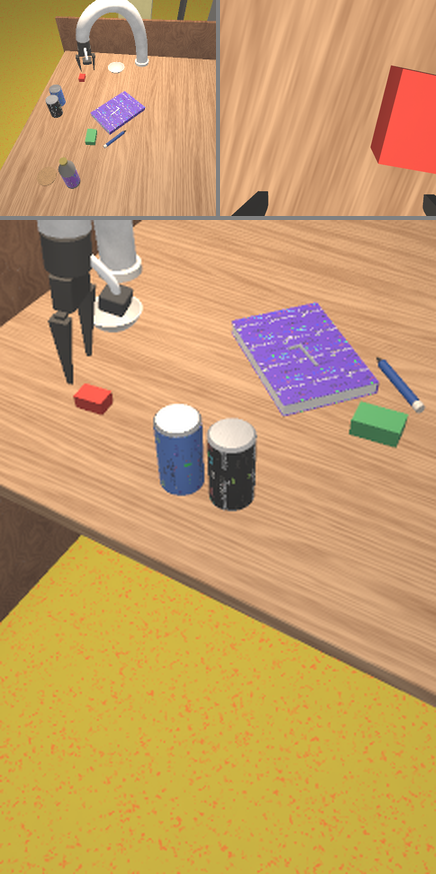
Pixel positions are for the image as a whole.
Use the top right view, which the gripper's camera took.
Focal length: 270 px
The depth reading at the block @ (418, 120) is 5 inches.
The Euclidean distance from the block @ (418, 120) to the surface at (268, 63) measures 3 inches.
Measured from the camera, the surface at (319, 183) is 7 inches away.
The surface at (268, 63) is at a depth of 6 inches.
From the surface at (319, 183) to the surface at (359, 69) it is 3 inches.
